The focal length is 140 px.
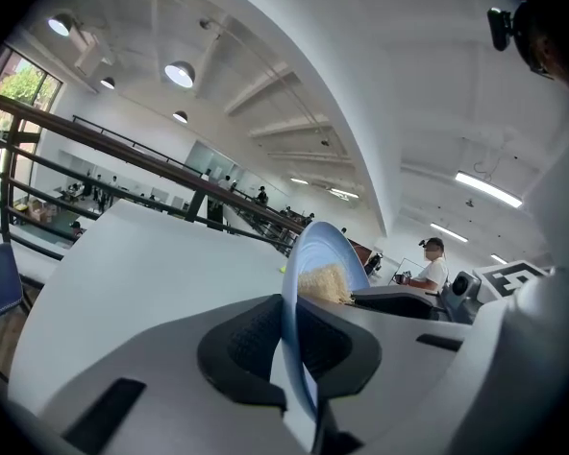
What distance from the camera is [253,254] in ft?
2.638

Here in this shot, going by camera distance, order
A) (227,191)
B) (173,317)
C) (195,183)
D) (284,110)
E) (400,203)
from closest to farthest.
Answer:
(173,317), (195,183), (227,191), (284,110), (400,203)

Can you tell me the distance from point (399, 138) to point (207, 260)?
3.769 metres

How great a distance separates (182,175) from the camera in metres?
0.671

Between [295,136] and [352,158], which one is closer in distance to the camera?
[352,158]

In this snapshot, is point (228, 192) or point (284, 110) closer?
point (228, 192)

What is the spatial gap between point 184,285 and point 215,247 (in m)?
0.324

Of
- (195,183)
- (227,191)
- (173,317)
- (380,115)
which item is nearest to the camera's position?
(173,317)

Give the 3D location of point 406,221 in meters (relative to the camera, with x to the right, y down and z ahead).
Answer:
(4.614, -0.222, 4.609)

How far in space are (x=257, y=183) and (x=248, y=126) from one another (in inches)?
100.77

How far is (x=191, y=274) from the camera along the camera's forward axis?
1.274 feet

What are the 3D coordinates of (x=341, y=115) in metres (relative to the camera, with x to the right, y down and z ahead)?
(0.567, -1.102, 1.169)

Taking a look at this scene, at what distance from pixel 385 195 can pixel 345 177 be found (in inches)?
105.76

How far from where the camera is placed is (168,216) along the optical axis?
0.620 m

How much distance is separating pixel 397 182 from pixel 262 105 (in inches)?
180.63

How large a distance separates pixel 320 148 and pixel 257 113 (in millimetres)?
2574

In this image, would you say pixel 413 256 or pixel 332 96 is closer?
pixel 332 96

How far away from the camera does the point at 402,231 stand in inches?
181.35

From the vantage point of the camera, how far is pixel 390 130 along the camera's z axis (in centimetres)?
193.6

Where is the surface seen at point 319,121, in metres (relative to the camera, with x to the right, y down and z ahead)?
(0.915, -2.749, 3.215)

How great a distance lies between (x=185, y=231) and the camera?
1.965 ft

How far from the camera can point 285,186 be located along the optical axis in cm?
680.1

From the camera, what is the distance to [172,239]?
481mm
